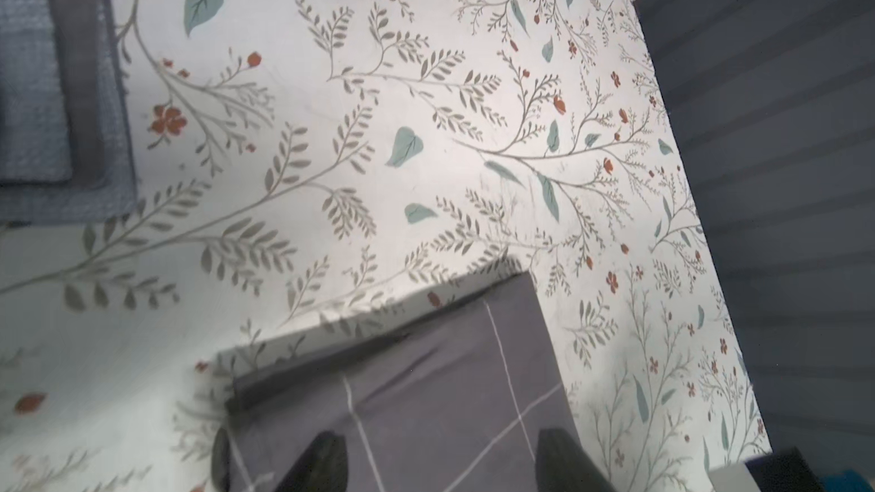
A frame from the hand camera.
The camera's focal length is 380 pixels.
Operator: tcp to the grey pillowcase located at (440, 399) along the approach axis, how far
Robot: 7.4 cm
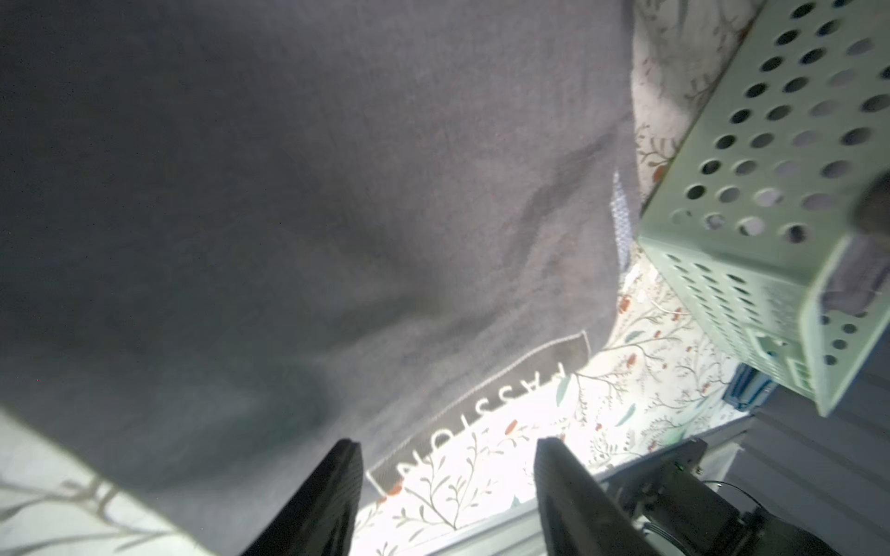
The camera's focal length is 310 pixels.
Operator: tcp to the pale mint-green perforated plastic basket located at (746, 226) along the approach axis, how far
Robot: 7.2 cm
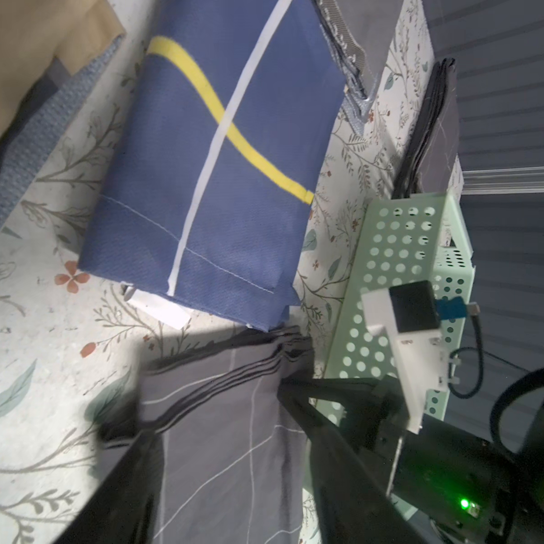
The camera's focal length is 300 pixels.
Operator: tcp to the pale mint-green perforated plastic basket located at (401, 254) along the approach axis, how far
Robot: 22.4 cm
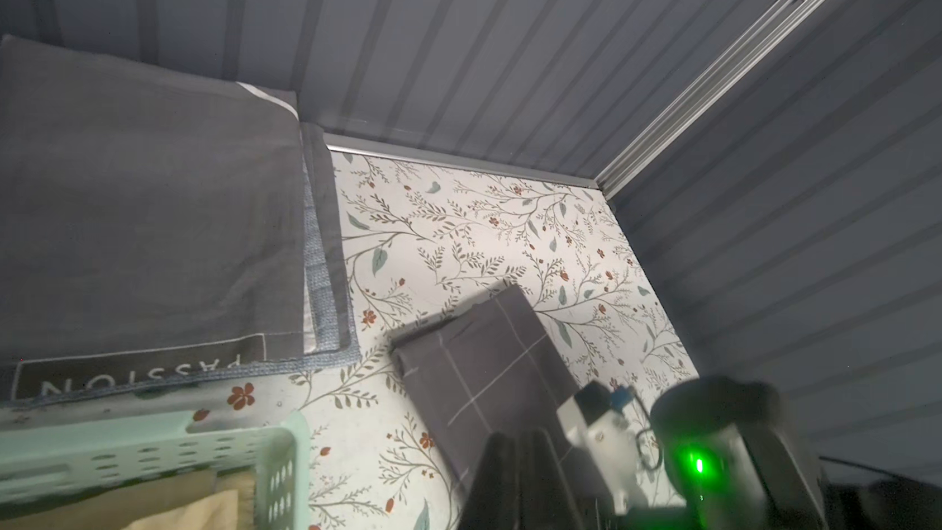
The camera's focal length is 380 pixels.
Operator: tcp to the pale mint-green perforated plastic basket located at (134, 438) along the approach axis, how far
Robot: 5.1 cm
